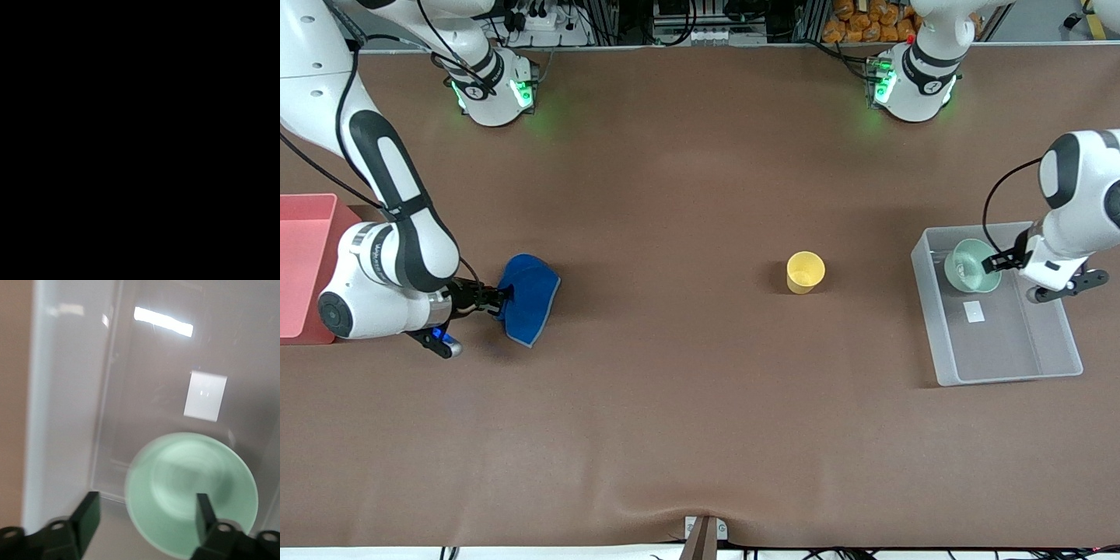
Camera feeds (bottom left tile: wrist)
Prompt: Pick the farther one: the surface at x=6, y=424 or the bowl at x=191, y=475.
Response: The surface at x=6, y=424 is more distant.

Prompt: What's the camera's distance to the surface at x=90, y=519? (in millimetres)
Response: 143 mm from the camera.

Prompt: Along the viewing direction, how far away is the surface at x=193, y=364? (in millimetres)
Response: It's roughly 232 mm from the lens.

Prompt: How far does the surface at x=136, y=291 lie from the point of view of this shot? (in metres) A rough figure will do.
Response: That's 0.23 m.

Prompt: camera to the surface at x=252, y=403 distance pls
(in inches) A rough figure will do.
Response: That's 9 in.

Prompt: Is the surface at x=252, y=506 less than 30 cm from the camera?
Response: yes

